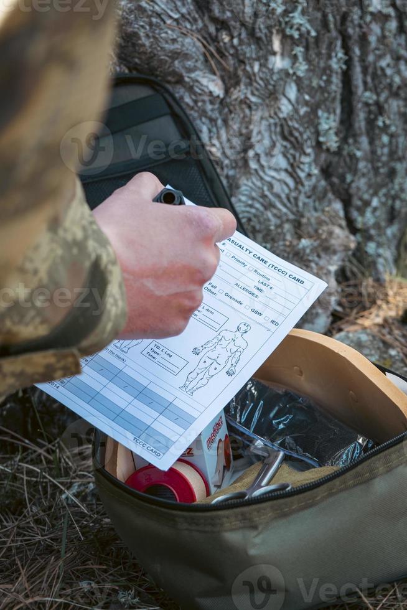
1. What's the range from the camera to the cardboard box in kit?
74.7 cm
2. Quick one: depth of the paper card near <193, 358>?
75.3 cm
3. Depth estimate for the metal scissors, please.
71.5 cm
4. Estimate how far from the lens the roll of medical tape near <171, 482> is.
72.6 cm
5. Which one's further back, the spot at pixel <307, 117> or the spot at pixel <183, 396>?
the spot at pixel <307, 117>
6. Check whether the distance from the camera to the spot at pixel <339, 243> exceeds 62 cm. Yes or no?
yes
